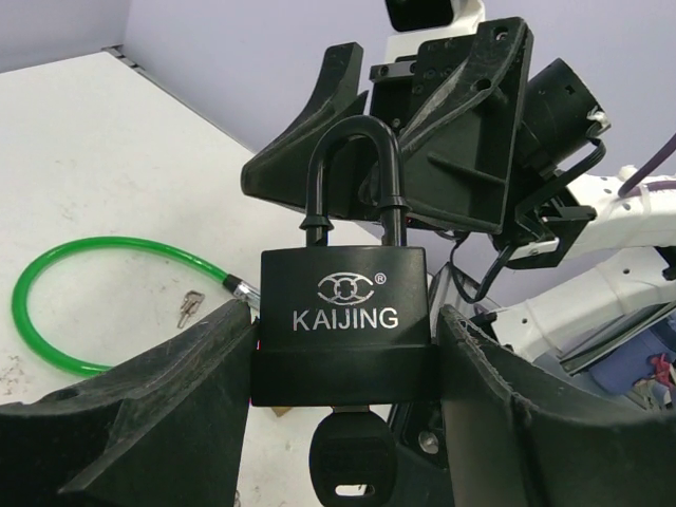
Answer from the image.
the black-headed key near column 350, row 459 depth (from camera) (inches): 5.3
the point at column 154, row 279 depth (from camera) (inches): 21.7
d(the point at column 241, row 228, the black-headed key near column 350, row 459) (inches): 22.5
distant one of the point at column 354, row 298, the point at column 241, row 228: point at column 241, row 228
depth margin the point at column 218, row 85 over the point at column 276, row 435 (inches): 14.0
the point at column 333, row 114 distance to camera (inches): 9.6
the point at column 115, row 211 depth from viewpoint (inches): 23.3
